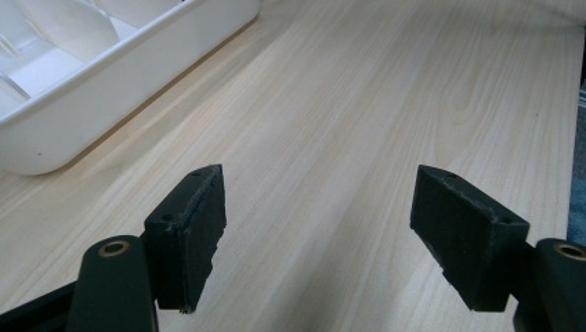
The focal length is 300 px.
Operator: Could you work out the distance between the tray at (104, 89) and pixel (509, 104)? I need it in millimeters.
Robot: 258 millimeters
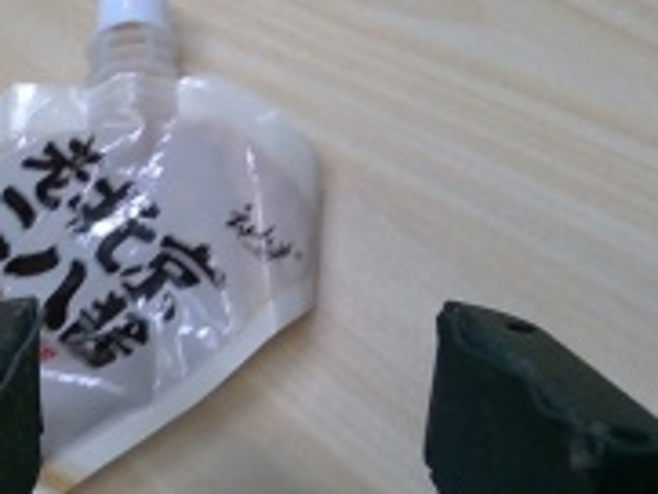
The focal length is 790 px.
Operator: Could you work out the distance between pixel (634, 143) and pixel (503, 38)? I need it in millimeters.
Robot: 39 millimeters
